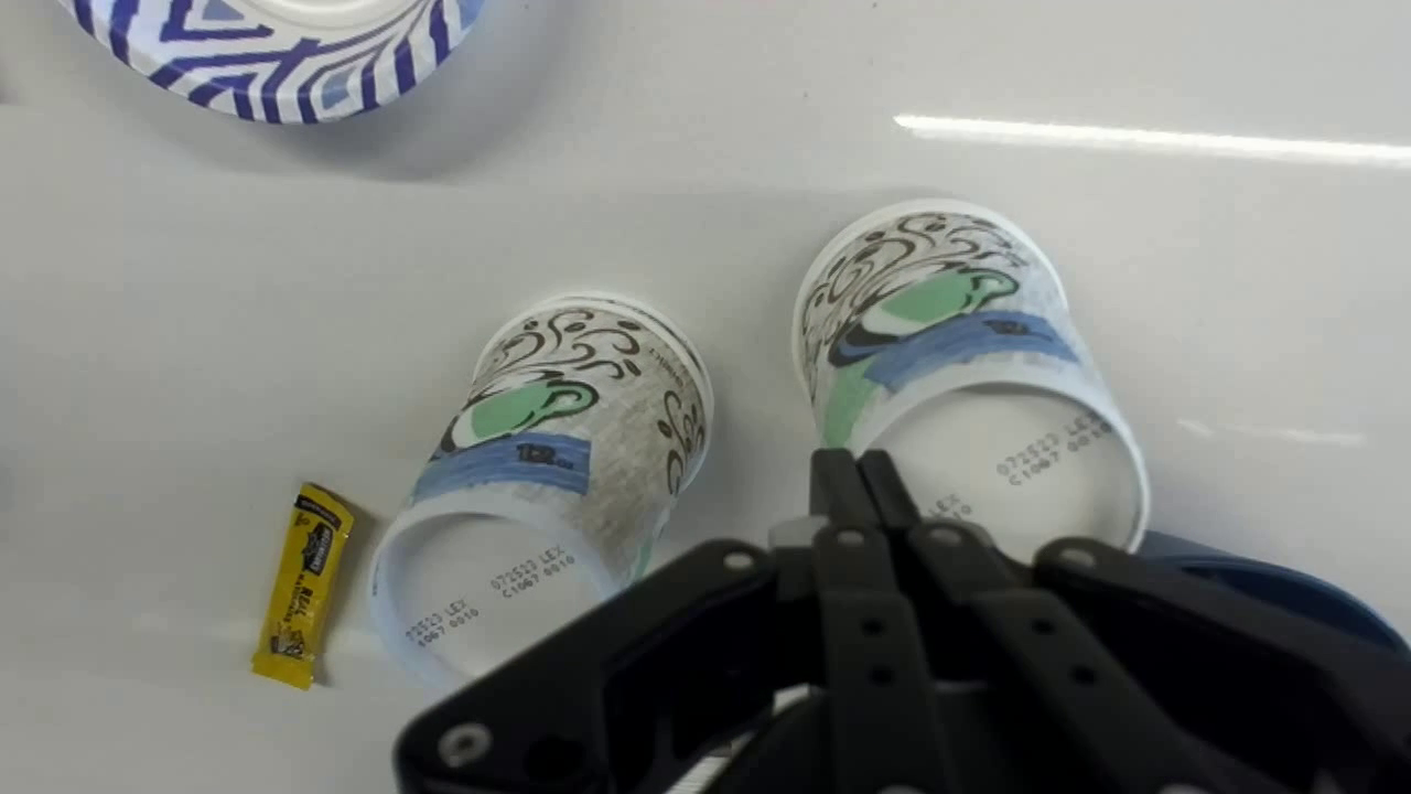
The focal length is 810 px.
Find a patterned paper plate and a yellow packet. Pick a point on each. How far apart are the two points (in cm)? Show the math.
Patterned paper plate: at (298, 65), depth ~ 24.3 cm
Yellow packet: at (305, 583), depth ~ 35.1 cm
Offset in the image plane ~ 18.7 cm
Depth offset = 35.1 - 24.3 = 10.8 cm
Total distance = sqrt(offset in the image plane**2 + depth offset**2) = sqrt(18.7**2 + 10.8**2) = 21.6 cm
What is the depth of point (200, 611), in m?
0.374
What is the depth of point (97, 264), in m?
0.303
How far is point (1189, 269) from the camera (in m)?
0.272
